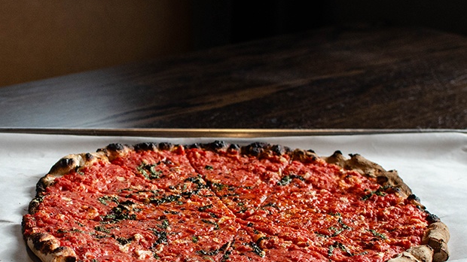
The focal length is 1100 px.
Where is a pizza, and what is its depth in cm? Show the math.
Position in the image: (230, 223)
Edge pixels: (25, 217), (447, 232)
Span in the image = sqrt((447 - 25)^2 + (232 - 217)^2) = 422 px
Actual span ≈ 45.1 cm
Depth = focal length * actual span / span in the image = 1100 * 45.1 / 422 = 117.6 cm
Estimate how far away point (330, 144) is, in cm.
138.1
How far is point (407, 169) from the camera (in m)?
1.34
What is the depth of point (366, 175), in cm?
129.0
